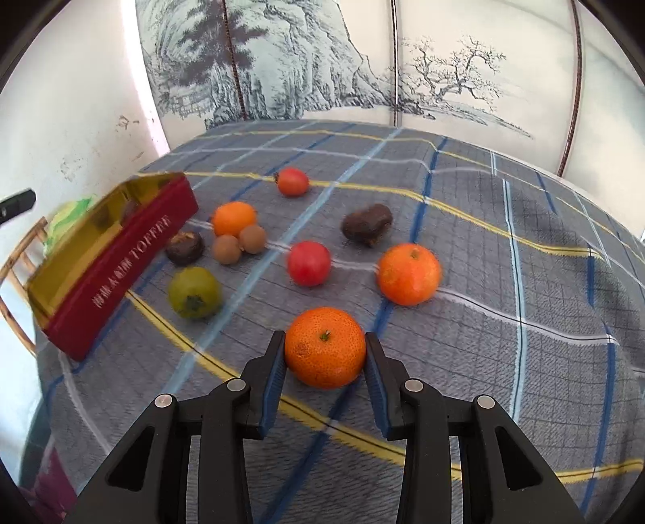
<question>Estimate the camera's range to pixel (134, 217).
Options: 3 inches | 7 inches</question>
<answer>7 inches</answer>
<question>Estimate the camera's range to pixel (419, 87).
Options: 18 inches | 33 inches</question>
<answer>18 inches</answer>
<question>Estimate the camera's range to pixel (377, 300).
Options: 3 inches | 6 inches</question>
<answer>6 inches</answer>
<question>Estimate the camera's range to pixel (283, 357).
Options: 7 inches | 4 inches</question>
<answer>4 inches</answer>
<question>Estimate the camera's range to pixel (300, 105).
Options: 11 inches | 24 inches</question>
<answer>24 inches</answer>
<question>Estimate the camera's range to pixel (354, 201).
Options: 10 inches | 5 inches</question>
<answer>10 inches</answer>
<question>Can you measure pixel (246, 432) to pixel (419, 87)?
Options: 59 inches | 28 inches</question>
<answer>28 inches</answer>
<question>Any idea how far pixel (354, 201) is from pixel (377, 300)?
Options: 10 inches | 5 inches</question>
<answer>5 inches</answer>
